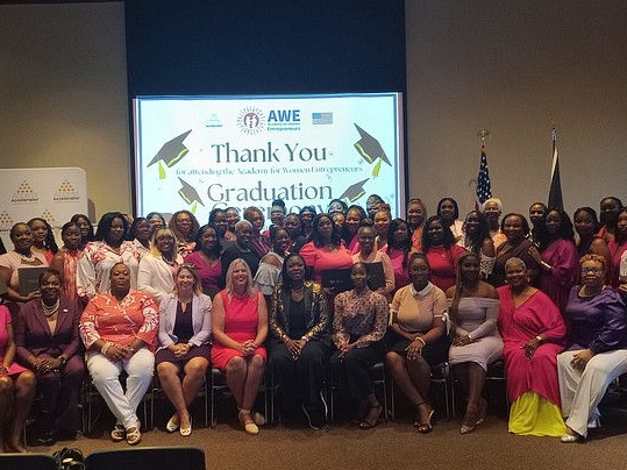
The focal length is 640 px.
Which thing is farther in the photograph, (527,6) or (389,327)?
(527,6)

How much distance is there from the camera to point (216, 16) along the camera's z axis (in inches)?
332

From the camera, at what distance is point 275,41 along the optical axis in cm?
844

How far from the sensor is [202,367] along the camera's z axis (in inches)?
198

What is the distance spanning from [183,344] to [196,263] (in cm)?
87

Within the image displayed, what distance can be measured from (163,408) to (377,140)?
15.2ft

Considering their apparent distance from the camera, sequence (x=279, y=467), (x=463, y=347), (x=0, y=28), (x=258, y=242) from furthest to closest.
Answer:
1. (x=0, y=28)
2. (x=258, y=242)
3. (x=463, y=347)
4. (x=279, y=467)

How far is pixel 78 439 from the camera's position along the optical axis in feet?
15.9

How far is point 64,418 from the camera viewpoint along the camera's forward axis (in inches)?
189

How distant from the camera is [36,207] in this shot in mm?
7936

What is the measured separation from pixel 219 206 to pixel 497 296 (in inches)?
164

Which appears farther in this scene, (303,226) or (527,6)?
(527,6)

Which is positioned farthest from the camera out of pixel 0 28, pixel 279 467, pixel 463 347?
pixel 0 28

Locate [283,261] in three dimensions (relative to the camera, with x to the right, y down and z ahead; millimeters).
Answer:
(-279, 238, 5886)

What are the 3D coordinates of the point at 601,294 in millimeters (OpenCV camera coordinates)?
(2164, 448, 4958)

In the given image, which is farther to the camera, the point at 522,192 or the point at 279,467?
the point at 522,192

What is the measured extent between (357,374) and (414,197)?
13.6 feet

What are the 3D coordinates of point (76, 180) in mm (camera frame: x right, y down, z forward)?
(-3001, -684, 7980)

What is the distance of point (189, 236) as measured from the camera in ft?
20.7

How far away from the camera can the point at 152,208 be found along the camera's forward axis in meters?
8.47

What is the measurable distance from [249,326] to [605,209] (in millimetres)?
3493

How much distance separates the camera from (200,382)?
505cm

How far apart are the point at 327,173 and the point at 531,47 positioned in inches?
131
